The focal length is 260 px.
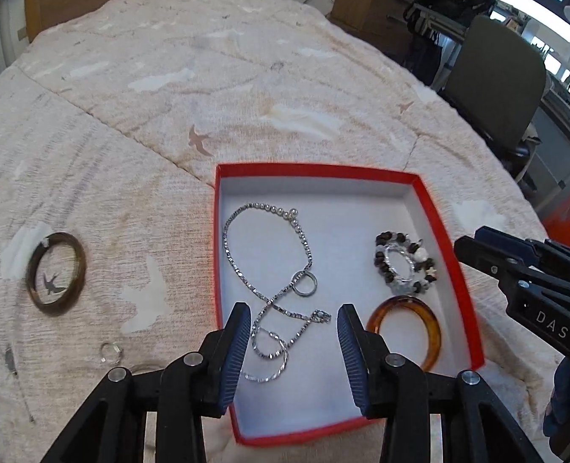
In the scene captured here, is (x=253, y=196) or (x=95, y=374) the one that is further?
(x=253, y=196)

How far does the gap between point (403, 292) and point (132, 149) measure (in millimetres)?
318

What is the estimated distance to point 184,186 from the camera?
0.231m

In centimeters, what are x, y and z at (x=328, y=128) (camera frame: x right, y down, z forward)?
(5.4, -13.0, 30.8)

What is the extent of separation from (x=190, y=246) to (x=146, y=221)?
49 mm

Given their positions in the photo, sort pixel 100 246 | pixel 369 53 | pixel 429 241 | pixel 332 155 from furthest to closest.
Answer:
1. pixel 369 53
2. pixel 332 155
3. pixel 429 241
4. pixel 100 246

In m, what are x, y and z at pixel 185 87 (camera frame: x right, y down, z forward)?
(-0.155, -0.223, 0.339)

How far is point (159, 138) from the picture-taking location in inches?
10.34

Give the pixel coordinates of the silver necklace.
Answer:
(270, 263)

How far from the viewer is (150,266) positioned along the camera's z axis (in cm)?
18.3

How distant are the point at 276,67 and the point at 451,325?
485 mm

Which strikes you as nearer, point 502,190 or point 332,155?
point 332,155

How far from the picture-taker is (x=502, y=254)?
0.385 ft

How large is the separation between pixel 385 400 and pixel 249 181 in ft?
0.649

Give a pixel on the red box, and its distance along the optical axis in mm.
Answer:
(449, 251), 208 mm

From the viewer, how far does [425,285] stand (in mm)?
212

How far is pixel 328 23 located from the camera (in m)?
0.675

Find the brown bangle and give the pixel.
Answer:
(57,279)

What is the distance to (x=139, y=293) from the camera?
17.1 centimetres

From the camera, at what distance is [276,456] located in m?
0.122
